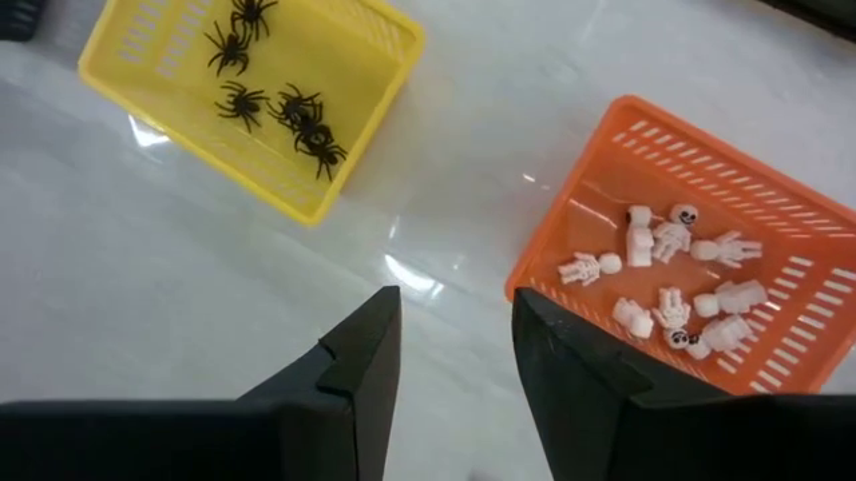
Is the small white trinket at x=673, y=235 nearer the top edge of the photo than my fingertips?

Yes.

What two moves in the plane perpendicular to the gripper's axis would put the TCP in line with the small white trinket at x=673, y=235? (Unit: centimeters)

Shift 13.1 centimeters right and 2.8 centimeters down.

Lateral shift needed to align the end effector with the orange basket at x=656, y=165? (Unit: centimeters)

Looks like 12.1 centimeters right.

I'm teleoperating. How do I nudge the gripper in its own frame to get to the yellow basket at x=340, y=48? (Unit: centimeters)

Shift 6.1 centimeters left, 7.2 centimeters up and 18.8 centimeters forward.

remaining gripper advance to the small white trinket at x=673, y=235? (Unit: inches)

The small white trinket at x=673, y=235 is 5.3 inches ahead.

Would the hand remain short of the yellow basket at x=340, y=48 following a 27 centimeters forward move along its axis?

no

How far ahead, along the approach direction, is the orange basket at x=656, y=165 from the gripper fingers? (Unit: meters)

0.149 meters ahead.

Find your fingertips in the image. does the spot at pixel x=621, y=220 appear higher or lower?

The spot at pixel x=621, y=220 is higher in the image.

